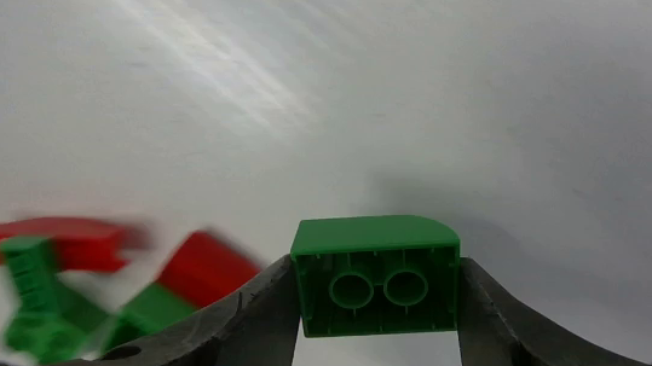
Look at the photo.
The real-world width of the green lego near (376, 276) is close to 4.5 centimeters.
